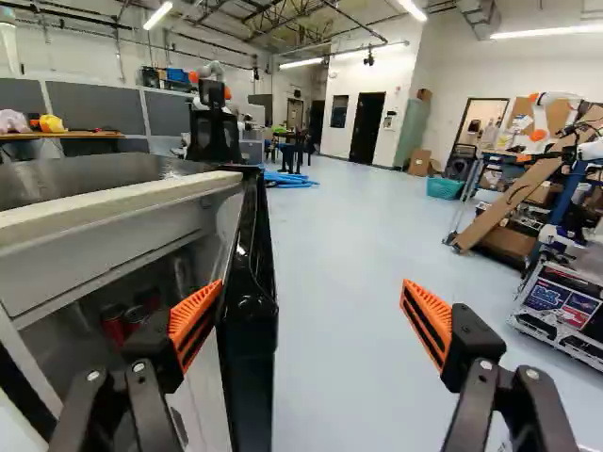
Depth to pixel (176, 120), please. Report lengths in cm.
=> 279.0 cm
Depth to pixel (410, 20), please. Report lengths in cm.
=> 523.2 cm
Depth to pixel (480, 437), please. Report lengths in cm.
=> 7.7 cm
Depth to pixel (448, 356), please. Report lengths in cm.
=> 11.8 cm
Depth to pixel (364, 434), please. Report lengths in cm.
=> 72.6 cm
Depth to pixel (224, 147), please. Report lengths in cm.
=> 187.7 cm
